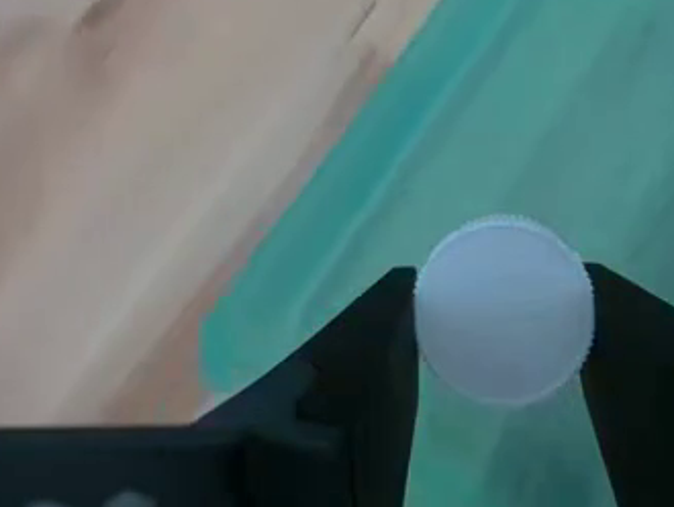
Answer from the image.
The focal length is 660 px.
> Judging by the image, how wide do you think the medicine bottle at column 503, row 309 is in inches? Reply in plain English.
Roughly 1.0 inches.
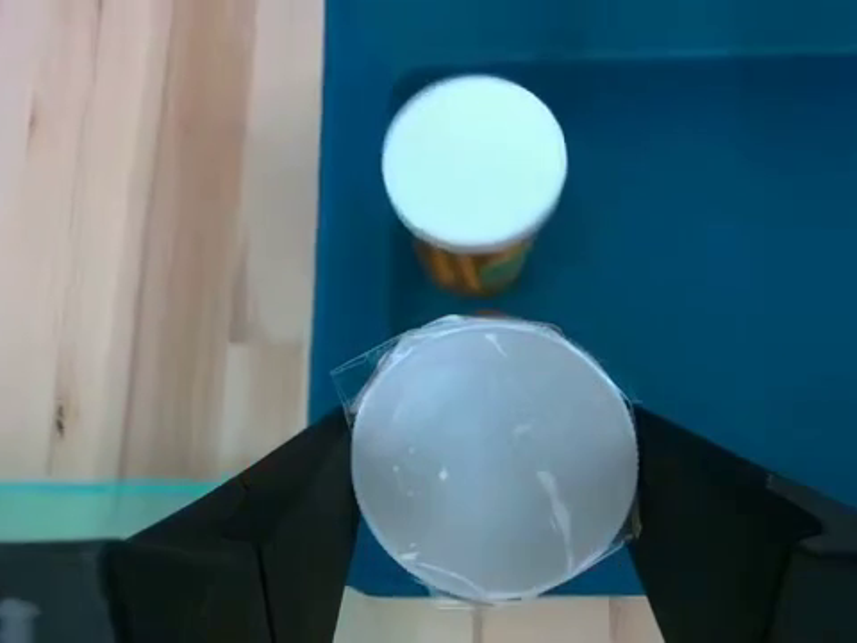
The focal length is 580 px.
> Judging by the image, how wide do you think the small bottle at column 493, row 456 is in inches? Reply in plain English.
Roughly 1.8 inches.
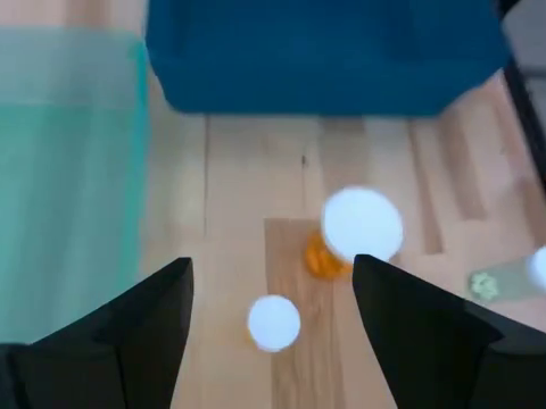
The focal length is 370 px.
> Judging by the image, how wide do you think the narrow bottle at column 273, row 322 is in inches? Reply in plain English.
Roughly 1.0 inches.
